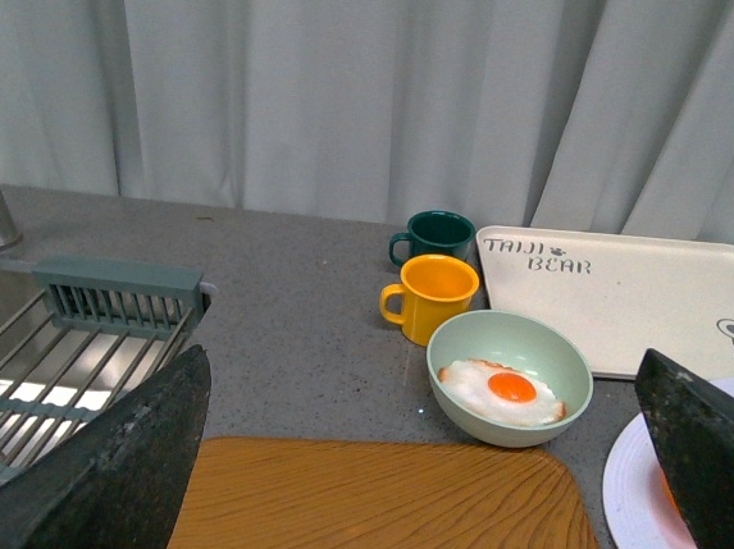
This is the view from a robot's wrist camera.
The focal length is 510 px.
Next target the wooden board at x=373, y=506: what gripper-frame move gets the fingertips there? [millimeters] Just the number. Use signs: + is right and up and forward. [-8, -250, 148]
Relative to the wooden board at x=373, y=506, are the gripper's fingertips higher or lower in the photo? higher
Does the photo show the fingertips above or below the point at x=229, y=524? above
